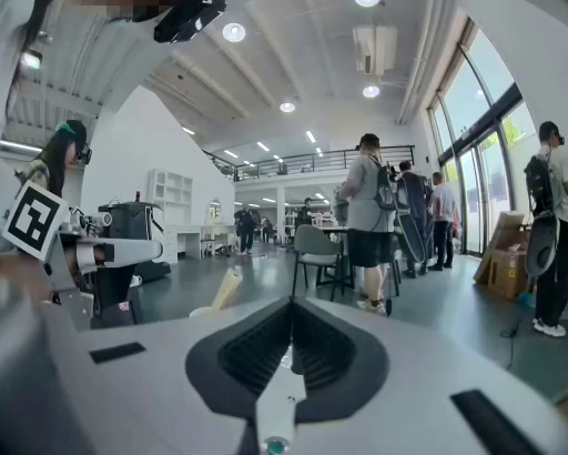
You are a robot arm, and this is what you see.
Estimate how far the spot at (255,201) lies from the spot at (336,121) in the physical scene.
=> Around 5.00m.
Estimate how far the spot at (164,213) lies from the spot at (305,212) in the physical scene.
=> Around 3.46m.
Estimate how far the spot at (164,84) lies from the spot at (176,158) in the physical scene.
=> Around 4.26m.
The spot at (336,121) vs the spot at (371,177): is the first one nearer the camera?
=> Nope.
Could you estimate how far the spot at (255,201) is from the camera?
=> Around 7.55m.
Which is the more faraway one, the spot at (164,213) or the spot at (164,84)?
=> The spot at (164,84).
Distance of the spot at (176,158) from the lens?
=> Around 3.37m.
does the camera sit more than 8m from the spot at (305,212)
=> Nope.
